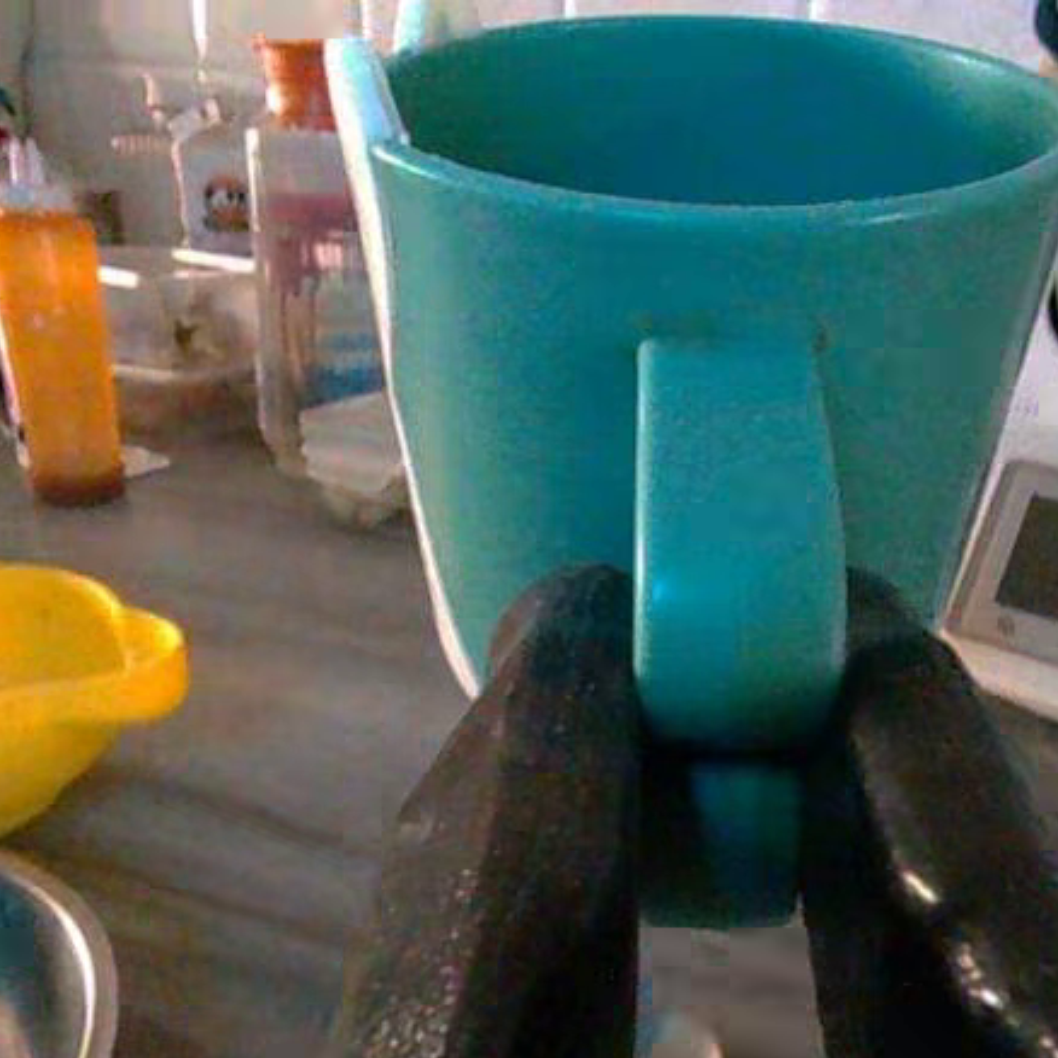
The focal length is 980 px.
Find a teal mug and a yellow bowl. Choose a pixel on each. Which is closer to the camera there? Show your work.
Teal mug: pixel (725, 264), depth ~ 8.2 cm
Yellow bowl: pixel (59, 650), depth ~ 31.0 cm
Depths: 8.2 < 31.0
Closer to the camera: teal mug
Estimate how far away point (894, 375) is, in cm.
9.5
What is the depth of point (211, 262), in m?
0.66
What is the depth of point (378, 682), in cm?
37.0
